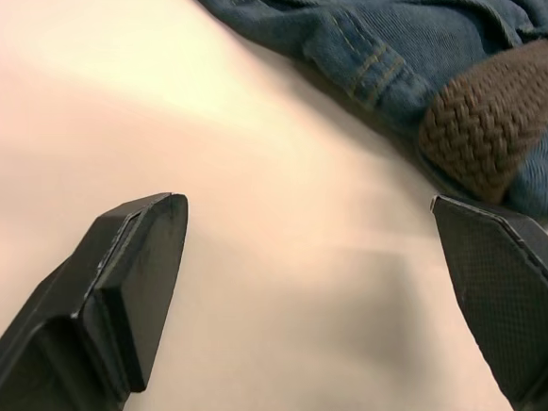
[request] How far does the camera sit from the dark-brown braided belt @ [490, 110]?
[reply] 11.3 cm.
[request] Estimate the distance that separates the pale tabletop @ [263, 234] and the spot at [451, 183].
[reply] 6.7 cm.
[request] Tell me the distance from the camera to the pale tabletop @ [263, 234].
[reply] 11.3 cm.
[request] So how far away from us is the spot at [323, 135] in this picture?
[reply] 14.1 cm.
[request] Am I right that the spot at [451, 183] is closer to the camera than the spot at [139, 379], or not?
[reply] No.
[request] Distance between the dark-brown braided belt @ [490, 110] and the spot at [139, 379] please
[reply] 11.9 cm.
